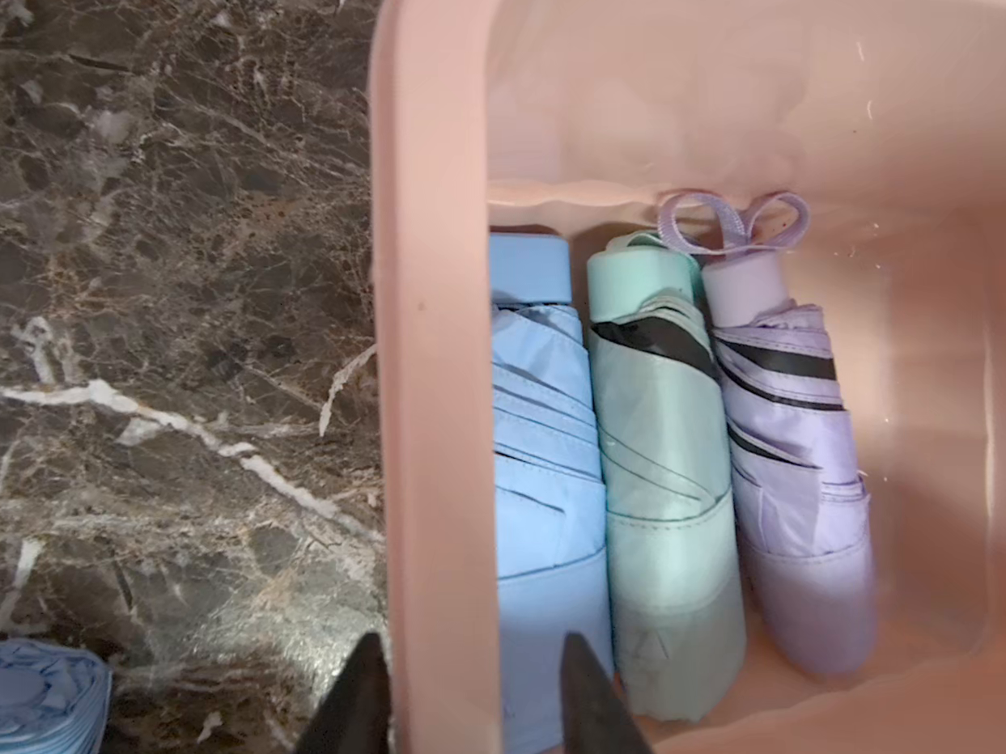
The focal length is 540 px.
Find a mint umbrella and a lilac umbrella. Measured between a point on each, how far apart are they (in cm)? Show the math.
Mint umbrella: at (663, 474), depth ~ 18.3 cm
Lilac umbrella: at (800, 458), depth ~ 19.7 cm
Offset in the image plane ~ 5.5 cm
Depth offset = 19.7 - 18.3 = 1.4 cm
Distance = sqrt(offset in the image plane**2 + depth offset**2) = sqrt(5.5**2 + 1.4**2) = 5.7 cm
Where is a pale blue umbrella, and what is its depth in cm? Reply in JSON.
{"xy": [542, 458], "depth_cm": 17.6}
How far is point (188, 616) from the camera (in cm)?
19.2
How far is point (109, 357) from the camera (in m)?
0.18
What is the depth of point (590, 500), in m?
0.18
